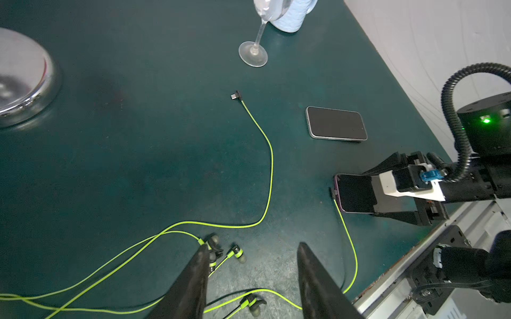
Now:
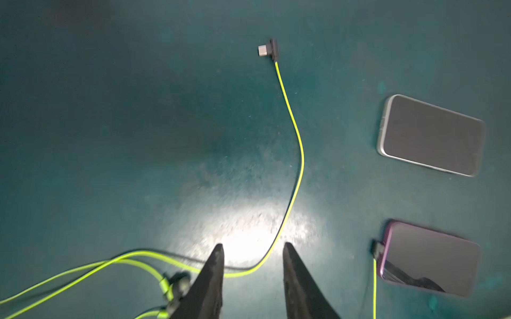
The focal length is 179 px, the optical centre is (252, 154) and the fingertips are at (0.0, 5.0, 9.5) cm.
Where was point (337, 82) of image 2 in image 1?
[276, 105]
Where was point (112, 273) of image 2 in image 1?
[164, 241]
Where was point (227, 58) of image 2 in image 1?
[215, 102]
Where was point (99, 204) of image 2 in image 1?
[151, 194]
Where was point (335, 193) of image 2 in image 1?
[296, 164]
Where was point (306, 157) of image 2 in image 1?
[272, 146]
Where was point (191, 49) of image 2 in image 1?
[195, 100]
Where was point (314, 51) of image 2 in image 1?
[260, 93]
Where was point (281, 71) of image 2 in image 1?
[246, 105]
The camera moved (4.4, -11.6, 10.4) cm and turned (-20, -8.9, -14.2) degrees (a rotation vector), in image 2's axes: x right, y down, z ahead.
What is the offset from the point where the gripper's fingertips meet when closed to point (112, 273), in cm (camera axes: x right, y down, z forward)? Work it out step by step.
Match in image 1: (164, 241)
Lens distortion: small
With the camera's turn undone = (164, 241) rotated by (20, 8.9, 14.2) degrees = (193, 153)
Disparity in y = 153 - 273 = -120 px
Pixels from centre = 153 - 154 = -1 px
Depth = (focal length * move down - pixels from centre * move ahead) / disparity = (179 * (-11.6) - (-1) * 10.4) / (-120) = (-2076.4 - (-10.4)) / (-120) = -2066 / (-120) = 17.2 cm
Right of the camera ≈ -13.4 cm
Down from the camera ≈ 10.8 cm
Offset = (right, down, depth) - fingertips = (-13.4, 10.8, 17.2) - (0.0, 5.0, 9.5) = (-13.4, 5.8, 7.7) cm
Is that point where the fingertips would close? no
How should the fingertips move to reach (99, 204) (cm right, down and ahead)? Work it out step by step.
Match in image 1: (151, 194)
Lens distortion: small
With the camera's turn undone = (151, 194) rotated by (20, 8.9, 14.2) degrees = (186, 110)
Disparity in y = 110 - 204 = -94 px
Pixels from centre = 110 - 154 = -44 px
Depth = (focal length * move down - pixels from centre * move ahead) / disparity = (179 * (-11.6) - (-44) * 10.4) / (-94) = (-2076.4 - (-457.6)) / (-94) = -1618.8 / (-94) = 17.2 cm
Right of the camera ≈ -14.7 cm
Down from the camera ≈ 4.5 cm
Offset = (right, down, depth) - fingertips = (-14.7, 4.5, 17.2) - (0.0, 5.0, 9.5) = (-14.7, -0.5, 7.7) cm
Is that point where the fingertips would close? no
